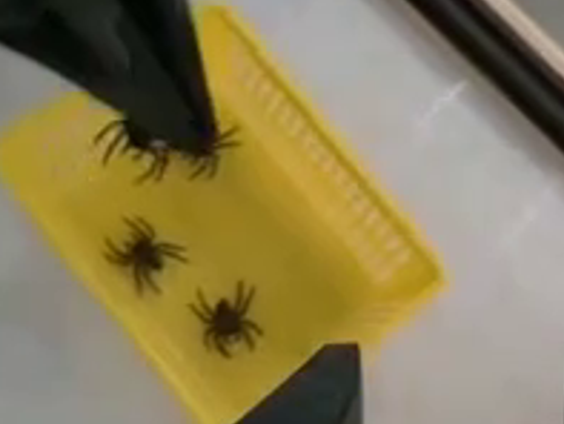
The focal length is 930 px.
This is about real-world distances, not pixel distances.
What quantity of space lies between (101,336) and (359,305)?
11.0 cm

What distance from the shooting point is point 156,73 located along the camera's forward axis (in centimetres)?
28.6

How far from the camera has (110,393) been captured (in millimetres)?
400

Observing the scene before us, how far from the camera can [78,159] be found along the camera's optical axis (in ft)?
1.335

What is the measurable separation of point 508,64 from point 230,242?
0.160 meters

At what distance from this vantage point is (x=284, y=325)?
41.0 cm

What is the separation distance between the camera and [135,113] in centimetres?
29.2

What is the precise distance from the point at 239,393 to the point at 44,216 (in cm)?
10.7

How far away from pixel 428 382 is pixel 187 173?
141 millimetres

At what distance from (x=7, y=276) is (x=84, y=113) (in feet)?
0.255

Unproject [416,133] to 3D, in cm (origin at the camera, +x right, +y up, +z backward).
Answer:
(6.5, 3.7, -44.7)

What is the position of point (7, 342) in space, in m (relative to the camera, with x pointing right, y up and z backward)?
(-0.112, -0.054, -0.401)

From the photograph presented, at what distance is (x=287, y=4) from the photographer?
0.457 m

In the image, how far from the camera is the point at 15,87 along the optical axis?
0.431 m

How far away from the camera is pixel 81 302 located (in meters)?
0.409

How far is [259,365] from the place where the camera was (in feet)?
1.322

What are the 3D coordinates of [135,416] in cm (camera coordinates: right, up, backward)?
(-6.0, -8.5, -39.9)

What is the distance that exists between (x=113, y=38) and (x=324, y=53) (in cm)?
19.5
